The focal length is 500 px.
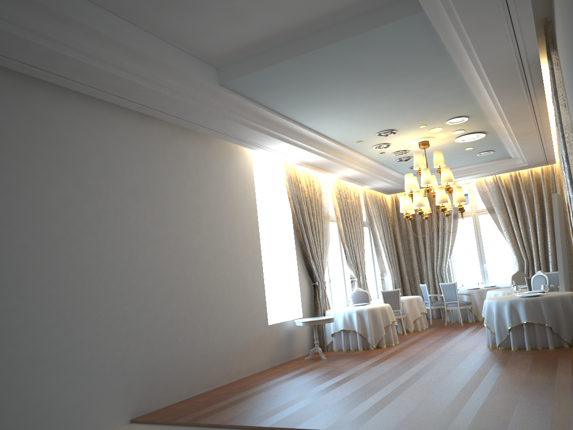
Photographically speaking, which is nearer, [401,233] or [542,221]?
[542,221]

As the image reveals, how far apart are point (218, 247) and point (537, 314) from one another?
213 inches

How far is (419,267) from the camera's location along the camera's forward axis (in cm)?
1587

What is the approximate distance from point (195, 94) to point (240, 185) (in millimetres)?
2691

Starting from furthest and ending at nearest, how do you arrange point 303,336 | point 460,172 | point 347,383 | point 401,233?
point 401,233, point 460,172, point 303,336, point 347,383

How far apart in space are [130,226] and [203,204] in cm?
168

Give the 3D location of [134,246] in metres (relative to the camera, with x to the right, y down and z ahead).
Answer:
(-2.07, 0.43, 6.74)

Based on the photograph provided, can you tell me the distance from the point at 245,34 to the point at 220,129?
84.9 inches

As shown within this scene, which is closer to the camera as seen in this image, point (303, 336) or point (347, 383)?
point (347, 383)

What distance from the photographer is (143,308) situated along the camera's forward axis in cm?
671

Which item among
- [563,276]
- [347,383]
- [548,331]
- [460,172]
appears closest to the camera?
[347,383]

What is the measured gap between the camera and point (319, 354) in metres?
10.2

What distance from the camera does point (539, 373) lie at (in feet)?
21.0

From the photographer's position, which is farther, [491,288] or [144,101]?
[491,288]

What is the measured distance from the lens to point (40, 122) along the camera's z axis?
5797mm

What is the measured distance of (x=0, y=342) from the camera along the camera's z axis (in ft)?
16.4

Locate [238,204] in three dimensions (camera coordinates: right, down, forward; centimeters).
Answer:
(-88, -19, 910)

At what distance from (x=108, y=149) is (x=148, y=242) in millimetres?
1390

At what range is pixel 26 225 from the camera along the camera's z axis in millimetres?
5445

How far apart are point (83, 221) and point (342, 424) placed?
3834 mm

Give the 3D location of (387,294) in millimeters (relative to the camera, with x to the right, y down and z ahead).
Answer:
(2440, 1913, 11989)

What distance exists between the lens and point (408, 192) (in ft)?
53.3

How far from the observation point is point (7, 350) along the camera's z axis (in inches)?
199
